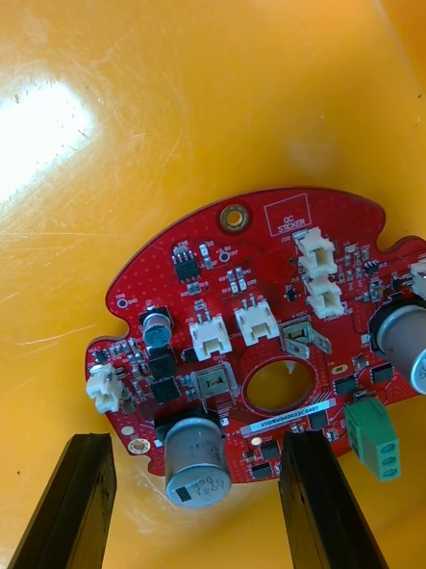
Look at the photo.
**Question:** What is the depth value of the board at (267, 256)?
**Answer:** 0.085m.

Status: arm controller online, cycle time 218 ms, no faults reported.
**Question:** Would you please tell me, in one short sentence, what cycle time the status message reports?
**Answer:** The reported cycle time is 218 ms.

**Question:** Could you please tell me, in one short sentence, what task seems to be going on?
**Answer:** A gripper seems to be getting ready to pick up a red circuit board.

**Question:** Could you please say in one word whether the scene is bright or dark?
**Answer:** Bright

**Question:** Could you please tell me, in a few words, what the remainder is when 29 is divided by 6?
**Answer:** The remainder is 5

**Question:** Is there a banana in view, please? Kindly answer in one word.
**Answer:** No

